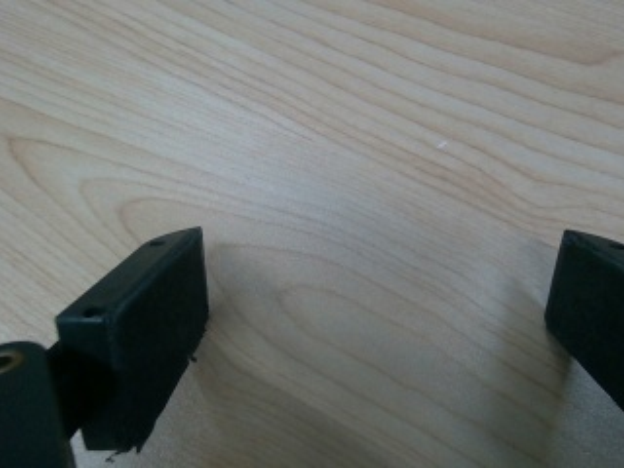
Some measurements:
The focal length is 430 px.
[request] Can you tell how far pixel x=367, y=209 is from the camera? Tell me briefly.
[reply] The range from the camera to pixel x=367, y=209 is 5 inches.
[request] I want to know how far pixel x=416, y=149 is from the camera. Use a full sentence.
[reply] From where the picture was taken, pixel x=416, y=149 is about 5 inches away.
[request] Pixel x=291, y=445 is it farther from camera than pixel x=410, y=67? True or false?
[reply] false
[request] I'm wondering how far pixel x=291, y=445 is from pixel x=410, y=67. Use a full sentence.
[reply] In the real scene, pixel x=410, y=67 and pixel x=291, y=445 are separated by 5 inches, point to point.
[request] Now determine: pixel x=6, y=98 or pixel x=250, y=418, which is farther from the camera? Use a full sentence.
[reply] Comparing pixel x=6, y=98 with pixel x=250, y=418, the object at greater depth is pixel x=6, y=98.
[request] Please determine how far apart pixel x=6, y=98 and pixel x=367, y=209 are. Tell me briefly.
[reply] Pixel x=6, y=98 and pixel x=367, y=209 are 5 inches apart.
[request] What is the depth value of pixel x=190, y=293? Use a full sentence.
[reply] The distance between the camera and pixel x=190, y=293 comes out to 3 inches.
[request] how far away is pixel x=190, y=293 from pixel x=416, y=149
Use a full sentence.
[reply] A string stretched from pixel x=416, y=149 to pixel x=190, y=293 would measure 3 inches.
